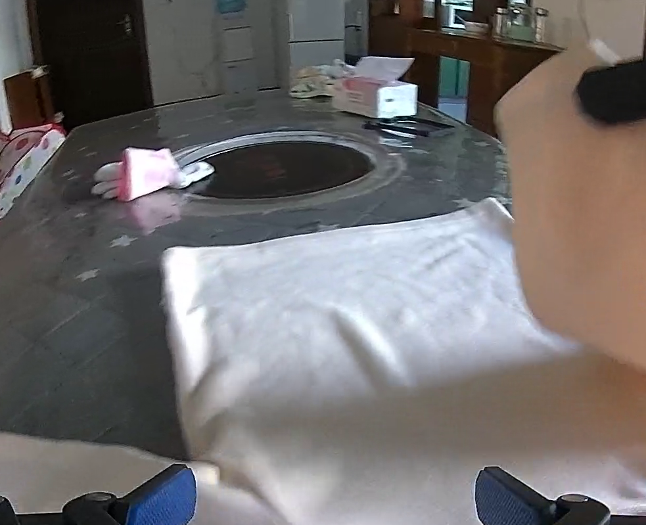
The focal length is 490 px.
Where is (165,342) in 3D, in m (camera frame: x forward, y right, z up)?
(0.283, -0.096, -0.046)

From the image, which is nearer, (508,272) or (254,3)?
(508,272)

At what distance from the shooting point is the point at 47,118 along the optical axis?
3565 millimetres

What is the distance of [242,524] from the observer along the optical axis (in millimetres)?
167

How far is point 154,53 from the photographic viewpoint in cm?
401.5

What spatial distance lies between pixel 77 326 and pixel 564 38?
264.9cm

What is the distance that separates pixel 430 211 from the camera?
0.441 metres

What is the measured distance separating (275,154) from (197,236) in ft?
0.832

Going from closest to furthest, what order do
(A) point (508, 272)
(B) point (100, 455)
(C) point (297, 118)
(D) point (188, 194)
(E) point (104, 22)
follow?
1. (B) point (100, 455)
2. (A) point (508, 272)
3. (D) point (188, 194)
4. (C) point (297, 118)
5. (E) point (104, 22)

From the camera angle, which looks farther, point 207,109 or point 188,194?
point 207,109

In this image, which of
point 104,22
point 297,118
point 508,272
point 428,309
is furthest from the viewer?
point 104,22

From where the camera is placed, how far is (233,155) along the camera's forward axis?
2.080ft

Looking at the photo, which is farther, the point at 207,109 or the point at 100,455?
the point at 207,109

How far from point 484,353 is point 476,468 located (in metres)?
0.081

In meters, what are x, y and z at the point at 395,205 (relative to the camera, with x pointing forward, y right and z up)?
(0.456, 0.068, 0.055)

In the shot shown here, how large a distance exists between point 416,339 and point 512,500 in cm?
17.1

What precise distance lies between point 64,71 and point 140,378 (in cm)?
462.7

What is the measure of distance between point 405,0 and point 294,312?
435.7 centimetres

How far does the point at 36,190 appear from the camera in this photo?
60.5 centimetres

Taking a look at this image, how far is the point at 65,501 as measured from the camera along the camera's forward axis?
17.6 cm

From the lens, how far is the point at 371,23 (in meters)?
4.261

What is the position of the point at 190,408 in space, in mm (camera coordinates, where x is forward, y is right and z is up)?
(222, -65, -69)

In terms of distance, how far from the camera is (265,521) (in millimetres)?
168
